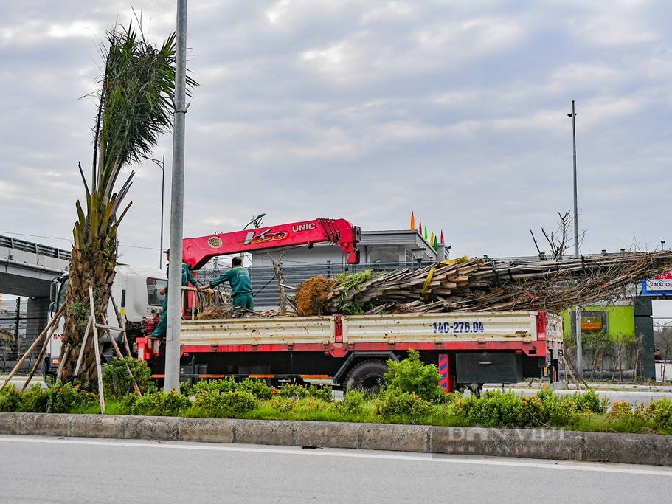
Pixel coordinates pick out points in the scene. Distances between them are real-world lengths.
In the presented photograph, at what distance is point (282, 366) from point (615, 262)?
5846mm

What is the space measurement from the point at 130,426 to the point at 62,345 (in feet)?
7.82

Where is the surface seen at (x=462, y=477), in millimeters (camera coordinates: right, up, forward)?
(1072, -1908, 5887)

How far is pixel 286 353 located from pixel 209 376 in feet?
4.97

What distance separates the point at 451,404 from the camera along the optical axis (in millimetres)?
7659

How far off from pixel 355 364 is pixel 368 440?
4.39 metres

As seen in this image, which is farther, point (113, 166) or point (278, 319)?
point (278, 319)

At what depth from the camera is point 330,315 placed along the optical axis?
40.0 feet

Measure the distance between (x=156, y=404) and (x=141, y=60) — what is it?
5.04m

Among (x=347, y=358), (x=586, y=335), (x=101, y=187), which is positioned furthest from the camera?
(x=586, y=335)

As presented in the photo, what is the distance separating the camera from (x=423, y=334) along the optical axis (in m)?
11.1

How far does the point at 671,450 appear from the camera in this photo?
6.29m

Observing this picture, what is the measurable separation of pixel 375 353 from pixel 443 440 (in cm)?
444

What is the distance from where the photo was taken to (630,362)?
25.3m

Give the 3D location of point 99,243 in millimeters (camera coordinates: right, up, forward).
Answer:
(-3259, 111, 9656)

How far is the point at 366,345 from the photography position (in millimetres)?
11395

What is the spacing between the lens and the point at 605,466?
20.6 feet

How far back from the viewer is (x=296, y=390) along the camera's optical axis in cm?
977

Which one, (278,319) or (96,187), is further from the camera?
(278,319)

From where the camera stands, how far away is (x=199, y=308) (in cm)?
1413

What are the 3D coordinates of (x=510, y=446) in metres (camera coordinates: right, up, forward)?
(1.69, -1.88, 6.76)

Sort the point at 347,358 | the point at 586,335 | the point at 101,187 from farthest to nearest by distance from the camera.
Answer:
the point at 586,335, the point at 347,358, the point at 101,187
